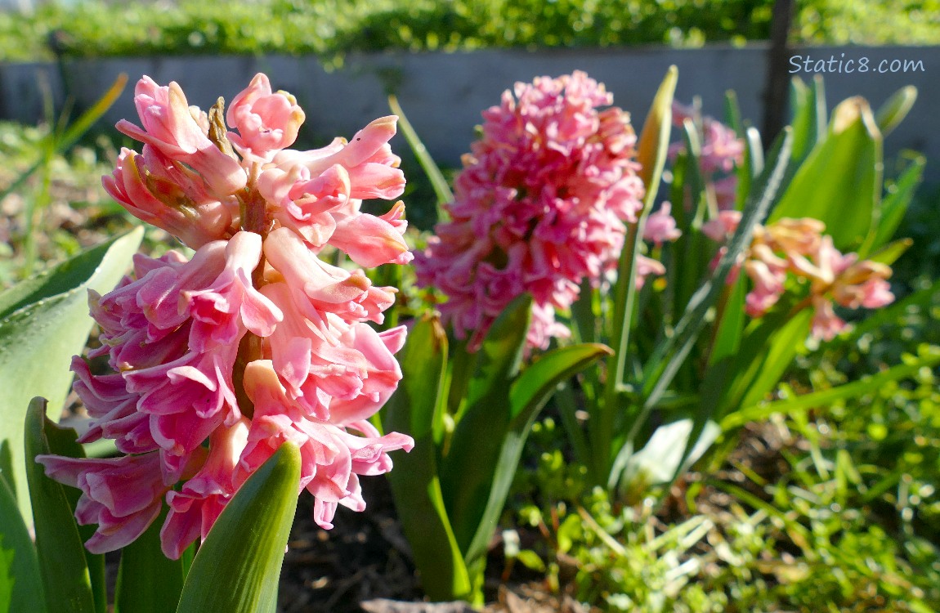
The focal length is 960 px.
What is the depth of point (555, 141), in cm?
38.1
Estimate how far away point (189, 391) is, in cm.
24.4
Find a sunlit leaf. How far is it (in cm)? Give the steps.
Location: (424, 464)
Endpoints: (415, 324), (436, 600)
Apparent size = sqrt((436 - 415)**2 + (600 - 324)**2) = 277 px
Physical size ~ 10.5 cm
Depth = focal length * physical size / apparent size = 960 * 10.5 / 277 = 36.4 cm
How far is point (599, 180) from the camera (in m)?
0.38
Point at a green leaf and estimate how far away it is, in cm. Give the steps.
Location: (628, 266)
Endpoints: (594, 472), (670, 66)
Apparent size = sqrt((670 - 594)**2 + (472 - 66)**2) = 413 px
Physical size ~ 18.0 cm
Depth = focal length * physical size / apparent size = 960 * 18.0 / 413 = 41.8 cm
